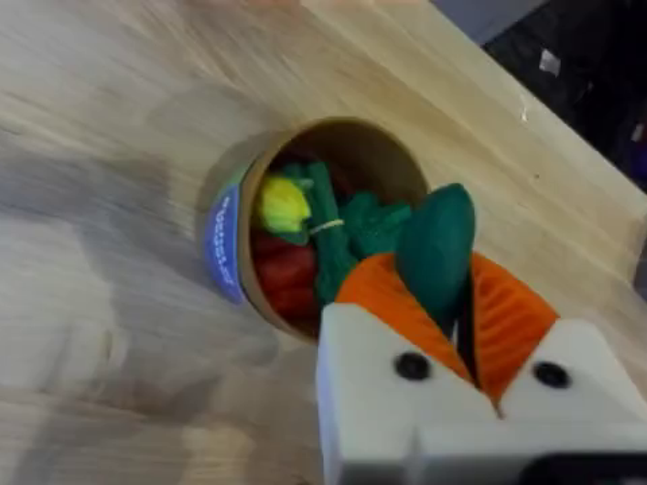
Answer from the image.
The range from the camera to the bucket at <285, 231> is 10 in.
The picture puts pixel <522, 134> at a depth of 21 in.
The direct distance between the bucket at <285, 231> and pixel <353, 266> works out to 2 in.
From the viewpoint of this photo, pixel <565, 253> is 23 in away.
